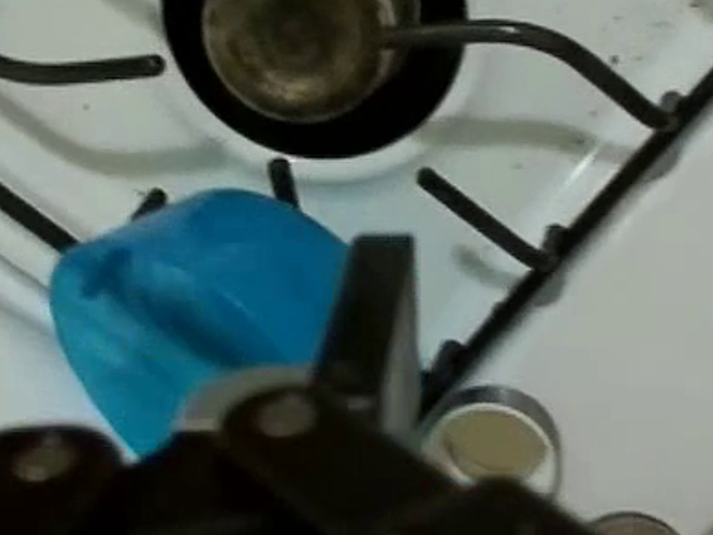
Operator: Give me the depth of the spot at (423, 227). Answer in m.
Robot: Maybe 0.467 m.
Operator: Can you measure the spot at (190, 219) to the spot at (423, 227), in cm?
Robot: Looks like 9.9 cm.
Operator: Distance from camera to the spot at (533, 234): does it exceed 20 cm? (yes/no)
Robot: yes
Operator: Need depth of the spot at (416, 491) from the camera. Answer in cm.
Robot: Approximately 10.2 cm.
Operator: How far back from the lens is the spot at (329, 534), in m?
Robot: Somewhere near 0.101 m.
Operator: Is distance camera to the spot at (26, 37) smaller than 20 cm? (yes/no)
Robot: no
